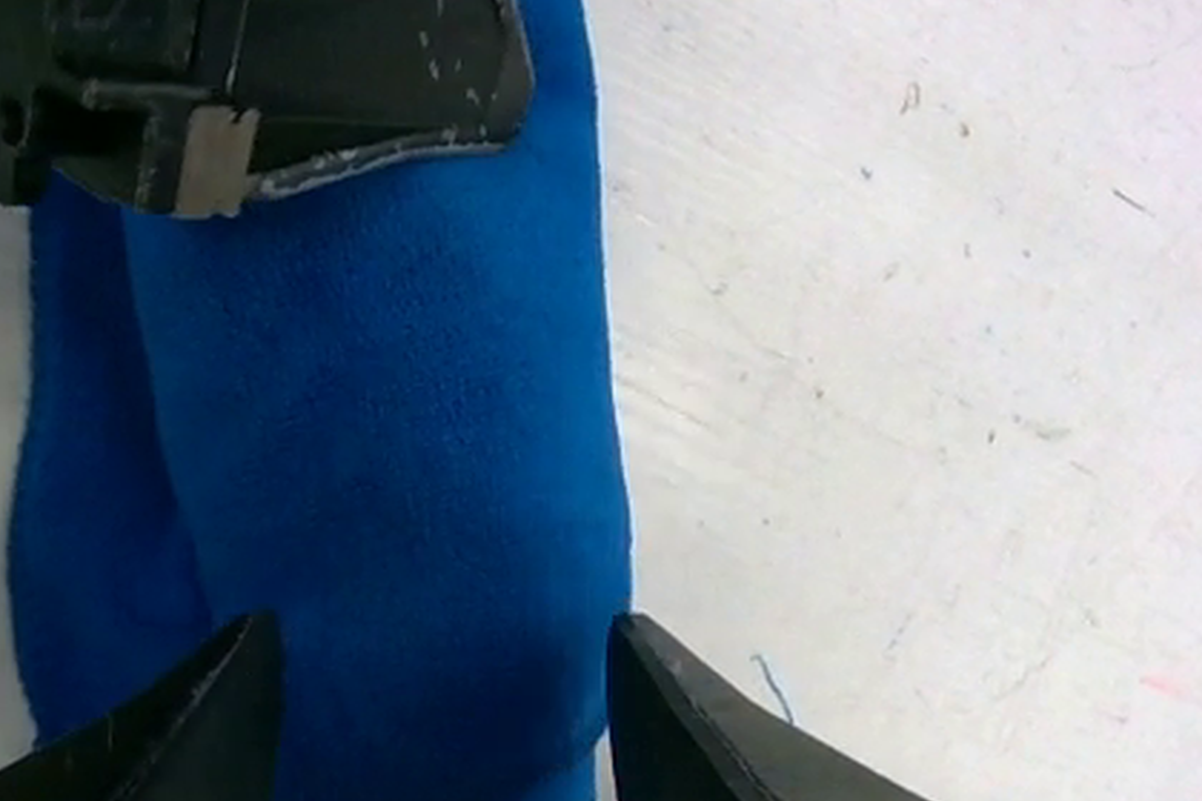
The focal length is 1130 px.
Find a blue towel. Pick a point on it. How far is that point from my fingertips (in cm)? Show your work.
Where the fingertips would meet: pixel (441, 642), depth ≈ 14.9 cm
Blue towel: pixel (324, 410), depth ≈ 15.7 cm
Ahead = object depth - fingertip depth = 15.7 - 14.9 = 0.8 cm
Right of the fingertips ≈ -1.6 cm
Down from the fingertips ≈ -3.1 cm
Total distance = sqrt(ahead^2 + right^2 + down^2) = sqrt(0.8^2 + (-1.6)^2 + (-3.1)^2) = 3.6 cm
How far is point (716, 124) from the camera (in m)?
0.231
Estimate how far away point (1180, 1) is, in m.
0.261
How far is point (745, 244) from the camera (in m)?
0.235
